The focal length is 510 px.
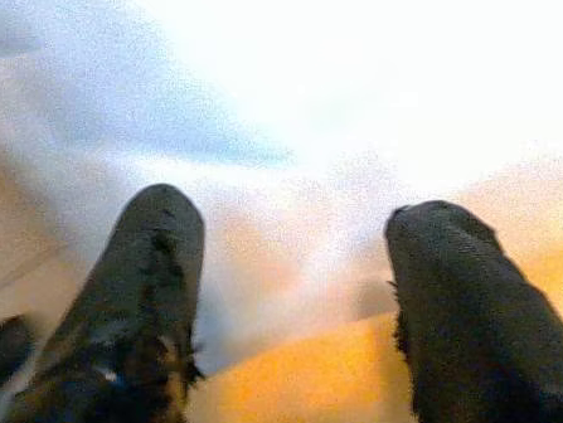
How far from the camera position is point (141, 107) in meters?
0.15

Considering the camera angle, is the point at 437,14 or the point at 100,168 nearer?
the point at 437,14

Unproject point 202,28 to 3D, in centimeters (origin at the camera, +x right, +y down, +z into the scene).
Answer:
(-2.3, -5.1, 13.9)

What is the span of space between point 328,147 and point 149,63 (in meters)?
0.06

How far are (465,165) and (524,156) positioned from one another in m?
0.01

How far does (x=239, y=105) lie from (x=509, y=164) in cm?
6.8

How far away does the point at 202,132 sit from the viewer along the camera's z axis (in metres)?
0.14

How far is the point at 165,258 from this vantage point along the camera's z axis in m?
0.07

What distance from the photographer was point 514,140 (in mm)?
121

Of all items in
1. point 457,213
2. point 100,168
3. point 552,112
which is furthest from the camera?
point 100,168

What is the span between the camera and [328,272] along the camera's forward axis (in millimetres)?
129

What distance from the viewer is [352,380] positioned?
11.1cm

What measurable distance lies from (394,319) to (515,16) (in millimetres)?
82

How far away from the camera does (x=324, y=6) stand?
0.13 metres

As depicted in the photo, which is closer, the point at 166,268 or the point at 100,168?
the point at 166,268

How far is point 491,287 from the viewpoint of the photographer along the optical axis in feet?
0.23

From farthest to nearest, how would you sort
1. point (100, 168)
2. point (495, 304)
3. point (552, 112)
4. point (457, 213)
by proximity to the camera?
point (100, 168)
point (552, 112)
point (457, 213)
point (495, 304)

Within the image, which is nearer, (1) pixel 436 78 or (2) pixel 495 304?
(2) pixel 495 304

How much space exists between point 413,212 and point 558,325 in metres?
0.04

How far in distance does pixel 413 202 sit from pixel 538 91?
0.04 m

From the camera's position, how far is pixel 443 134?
0.408 ft

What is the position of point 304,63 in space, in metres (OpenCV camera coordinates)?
(0.006, -0.039, 0.133)

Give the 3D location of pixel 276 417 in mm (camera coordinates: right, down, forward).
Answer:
(-1, 44, 113)
